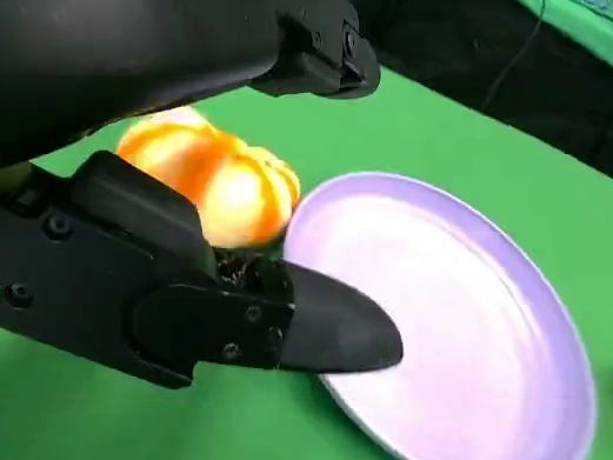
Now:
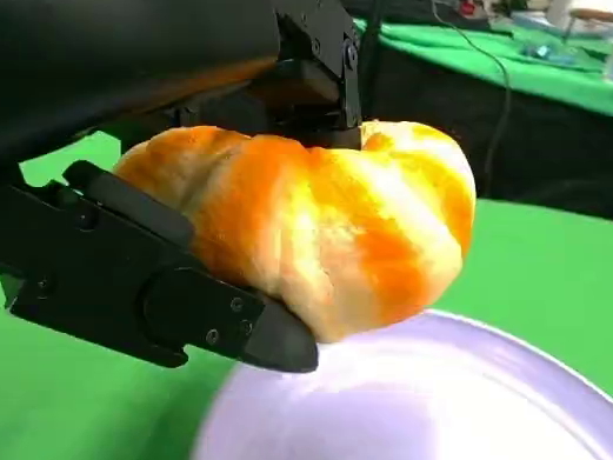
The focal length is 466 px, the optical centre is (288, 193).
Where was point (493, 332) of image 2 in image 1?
[477, 213]
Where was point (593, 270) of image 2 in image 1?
[553, 193]
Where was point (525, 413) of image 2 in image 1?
[480, 267]
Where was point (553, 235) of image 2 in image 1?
[532, 160]
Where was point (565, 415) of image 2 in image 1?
[505, 274]
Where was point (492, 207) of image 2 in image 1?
[493, 125]
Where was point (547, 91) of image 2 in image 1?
[573, 31]
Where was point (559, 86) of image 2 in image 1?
[585, 30]
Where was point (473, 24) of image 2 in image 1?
out of view
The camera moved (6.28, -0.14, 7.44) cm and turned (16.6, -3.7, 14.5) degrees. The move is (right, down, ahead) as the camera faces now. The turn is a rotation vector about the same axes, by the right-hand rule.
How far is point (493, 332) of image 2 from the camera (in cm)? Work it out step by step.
Same point in image 1: (477, 213)
Lens distortion: small
Corrected for the turn = (477, 213) rotated by (-16.6, 3.7, -14.5) degrees = (538, 298)
Parallax in x = 538 − 493 = 45 px
Pixels from centre = 538 − 288 = 250 px
Depth = (focal length × move right − pixels from centre × move ahead) ÷ parallax = (466 × 6.28 − 250 × 7.44) ÷ 45 = (2926.48 − 1860) ÷ 45 = 1066.48 ÷ 45 = 23.7 cm
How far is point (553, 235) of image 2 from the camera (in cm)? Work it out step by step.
Same point in image 1: (532, 160)
Lens distortion: small
Corrected for the turn = (532, 160) rotated by (-16.6, 3.7, -14.5) degrees = (573, 229)
Parallax in x = 573 − 553 = 20 px
Pixels from centre = 573 − 288 = 285 px
Depth = (focal length × move right − pixels from centre × move ahead) ÷ parallax = (466 × 6.28 − 285 × 7.44) ÷ 20 = (2926.48 − 2120.4) ÷ 20 = 806.08 ÷ 20 = 40.3 cm
